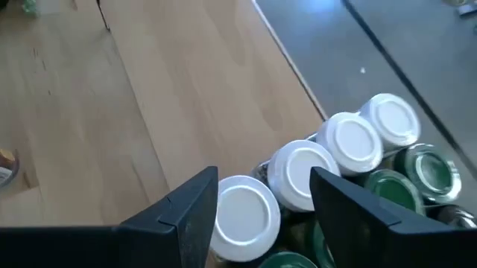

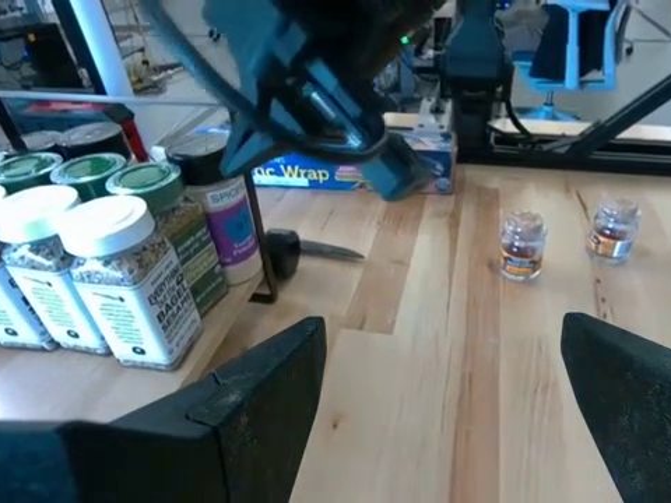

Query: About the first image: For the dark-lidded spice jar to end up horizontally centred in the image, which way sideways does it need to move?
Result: Left.
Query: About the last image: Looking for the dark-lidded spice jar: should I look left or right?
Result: Left.
